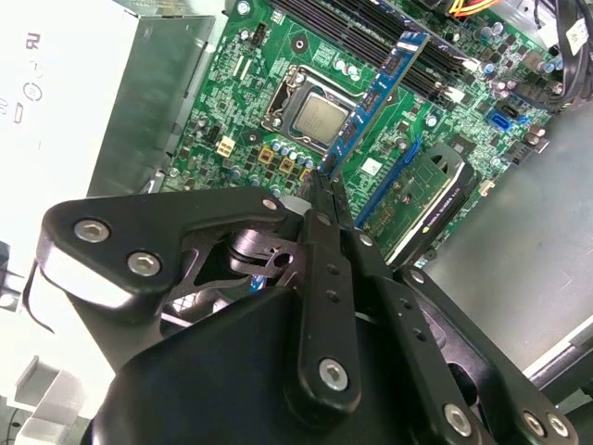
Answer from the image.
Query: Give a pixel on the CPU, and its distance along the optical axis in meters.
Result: <320, 115>, 0.271 meters
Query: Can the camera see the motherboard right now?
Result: Yes
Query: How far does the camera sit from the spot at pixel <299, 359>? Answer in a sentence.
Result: I'd estimate 0.067 meters.
